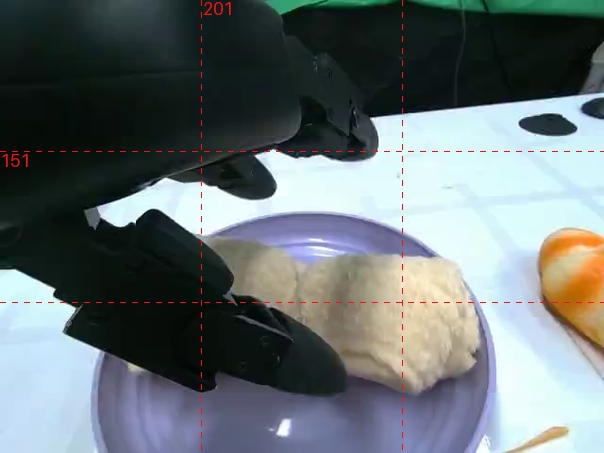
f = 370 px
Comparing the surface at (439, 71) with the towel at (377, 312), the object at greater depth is the surface at (439, 71).
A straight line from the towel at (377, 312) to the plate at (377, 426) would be 56 mm long.
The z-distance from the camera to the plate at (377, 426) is 170 mm.
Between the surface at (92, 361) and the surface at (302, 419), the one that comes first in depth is the surface at (302, 419).
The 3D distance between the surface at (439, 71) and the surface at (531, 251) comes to 595 mm.
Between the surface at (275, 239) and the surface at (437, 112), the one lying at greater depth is the surface at (437, 112).
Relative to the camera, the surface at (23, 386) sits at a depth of 211 mm.
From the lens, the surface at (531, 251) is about 258 mm away.
